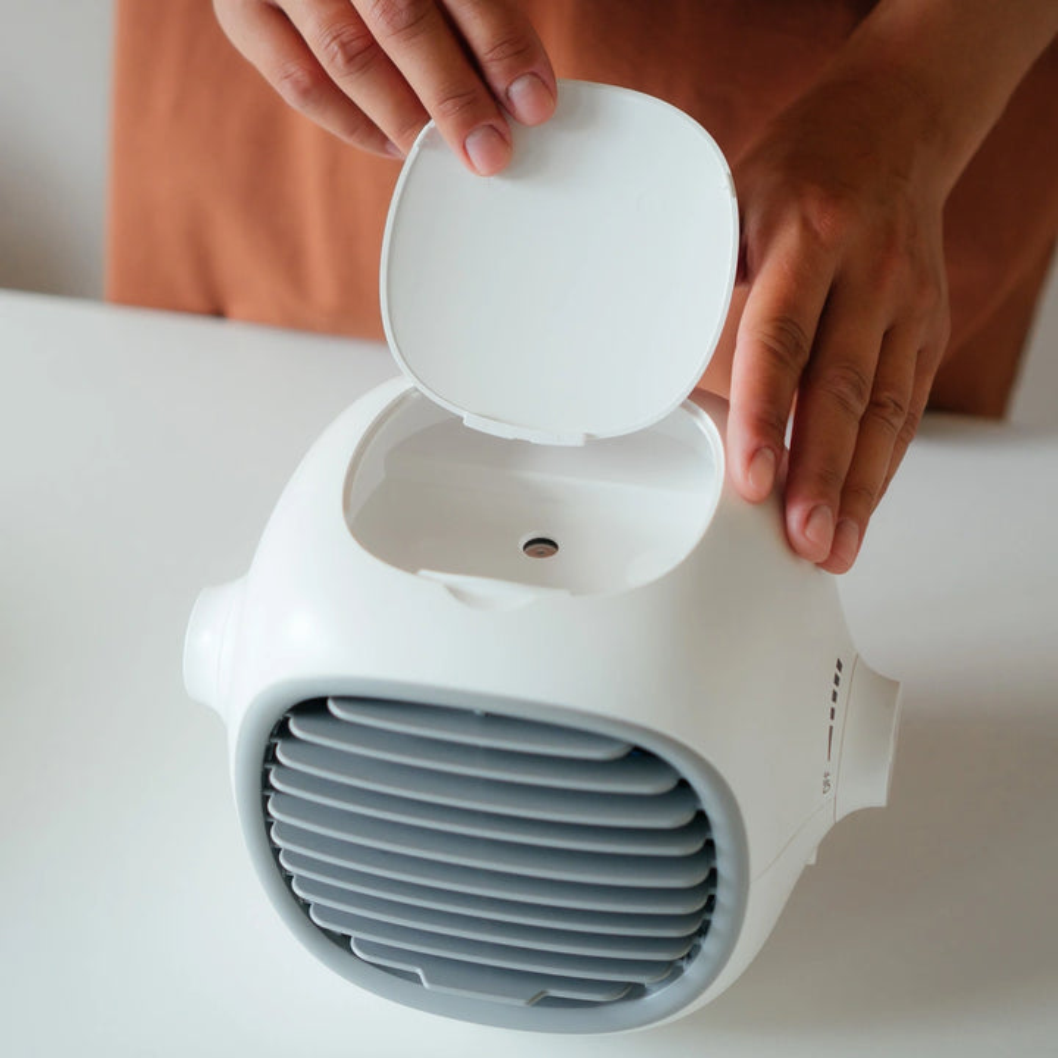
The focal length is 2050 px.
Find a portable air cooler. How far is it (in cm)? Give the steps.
Pixel: (538, 612)
Edges: (523, 1023), (567, 83)
Apparent size = √((567 - 523)² + (1023 - 83)²) = 941 px
Physical size ≈ 25.8 cm
Depth = focal length · physical size / apparent size = 2050 · 25.8 / 941 = 56.2 cm
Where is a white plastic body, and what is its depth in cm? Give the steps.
Pixel: (597, 632)
Edges: (209, 591), (897, 703)
Apparent size = √((897 - 209)² + (703 - 591)²) = 697 px
Physical size ≈ 18.4 cm
Depth = focal length · physical size / apparent size = 2050 · 18.4 / 697 = 54.1 cm
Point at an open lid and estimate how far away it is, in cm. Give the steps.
Pixel: (563, 269)
Edges: (407, 372), (725, 163)
Apparent size = √((725 - 407)² + (372 - 163)²) = 381 px
Physical size ≈ 10.9 cm
Depth = focal length · physical size / apparent size = 2050 · 10.9 / 381 = 58.6 cm
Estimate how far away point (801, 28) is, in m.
0.799
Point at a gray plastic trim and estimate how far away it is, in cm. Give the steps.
Pixel: (506, 885)
Edges: (259, 801), (739, 920)
Apparent size = √((739 - 259)² + (920 - 801)²) = 495 px
Physical size ≈ 13.2 cm
Depth = focal length · physical size / apparent size = 2050 · 13.2 / 495 = 54.7 cm
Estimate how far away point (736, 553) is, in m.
0.545
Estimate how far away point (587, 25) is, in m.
0.798
